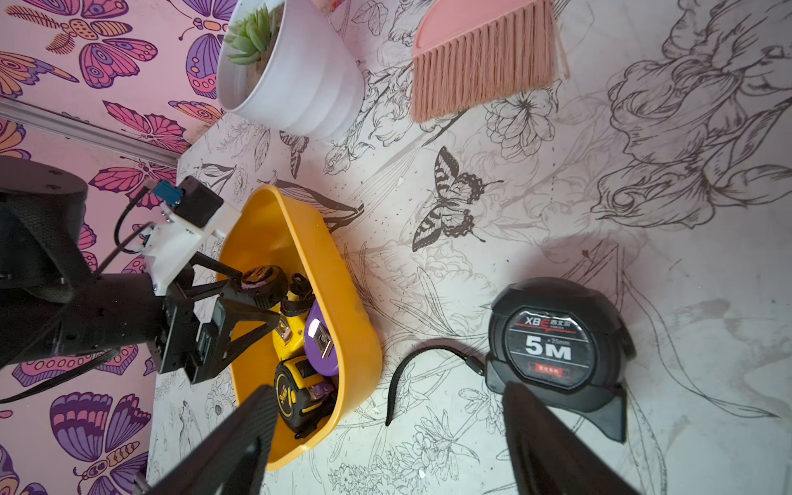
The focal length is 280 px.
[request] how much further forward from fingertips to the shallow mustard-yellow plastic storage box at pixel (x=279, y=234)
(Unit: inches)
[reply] 10.9 inches.
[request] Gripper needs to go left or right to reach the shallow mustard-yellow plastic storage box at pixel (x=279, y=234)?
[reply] Left.
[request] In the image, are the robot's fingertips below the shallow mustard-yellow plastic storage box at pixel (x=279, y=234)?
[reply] Yes.
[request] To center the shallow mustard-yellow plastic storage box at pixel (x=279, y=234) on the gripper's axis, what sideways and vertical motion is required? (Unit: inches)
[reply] 6.0 inches left; 2.8 inches down.
